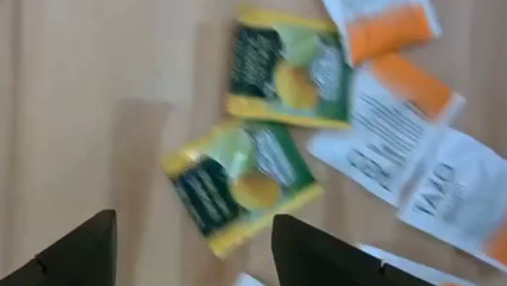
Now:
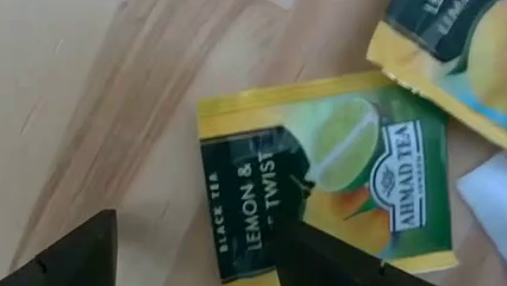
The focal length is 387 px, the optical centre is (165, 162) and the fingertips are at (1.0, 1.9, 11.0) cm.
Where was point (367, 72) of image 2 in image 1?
[233, 120]
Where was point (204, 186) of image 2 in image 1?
[179, 196]
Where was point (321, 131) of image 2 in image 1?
[225, 151]
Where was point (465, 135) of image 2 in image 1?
[297, 128]
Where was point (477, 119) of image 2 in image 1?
[296, 118]
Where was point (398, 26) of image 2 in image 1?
[239, 94]
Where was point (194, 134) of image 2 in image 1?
[166, 173]
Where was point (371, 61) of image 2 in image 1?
[233, 113]
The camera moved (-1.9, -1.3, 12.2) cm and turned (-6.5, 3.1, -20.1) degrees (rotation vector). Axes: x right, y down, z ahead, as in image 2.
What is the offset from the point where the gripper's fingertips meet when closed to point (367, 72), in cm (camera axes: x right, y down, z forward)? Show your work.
Match in image 1: (233, 120)
Lens distortion: small
With the camera's turn undone = (233, 120) rotated by (6.5, -3.1, 20.1) degrees = (231, 99)
Parallax in x = 231 - 367 = -136 px
Pixels from centre = 231 - 165 = 66 px
Depth = (focal length * move right - pixels from centre * move ahead) / parallax = (387 * (-1.9) - 66 * 12.2) / (-136) = (-735.3 - 805.2) / (-136) = -1540.5 / (-136) = 11.3 cm
Right of the camera = (x - centre x) * depth / focal length = (367 - 165) * 11.3 / 387 = 5.9 cm
Down from the camera = (y - centre y) * depth / focal length = (72 - 162) * 11.3 / 387 = -2.6 cm
From the fingertips = (right, down, depth) - fingertips = (5.9, -2.6, 11.3) - (1.0, 1.9, 11.0) = (4.9, -4.5, 0.3) cm
Would closing now pinch that exact spot? no
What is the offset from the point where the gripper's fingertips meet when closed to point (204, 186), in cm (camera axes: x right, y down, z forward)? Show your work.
Match in image 1: (179, 196)
Lens distortion: small
With the camera's turn undone = (179, 196) rotated by (6.5, -3.1, 20.1) degrees = (154, 152)
Parallax in x = 154 - 204 = -50 px
Pixels from centre = 154 - 165 = -11 px
Depth = (focal length * move right - pixels from centre * move ahead) / parallax = (387 * (-1.9) - (-11) * 12.2) / (-50) = (-735.3 - (-134.2)) / (-50) = -601.1 / (-50) = 12.0 cm
Right of the camera = (x - centre x) * depth / focal length = (204 - 165) * 12.0 / 387 = 1.2 cm
Down from the camera = (y - centre y) * depth / focal length = (186 - 162) * 12.0 / 387 = 0.7 cm
From the fingertips = (right, down, depth) - fingertips = (1.2, 0.7, 12.0) - (1.0, 1.9, 11.0) = (0.2, -1.2, 1.0) cm
Would closing now pinch that exact spot? maybe
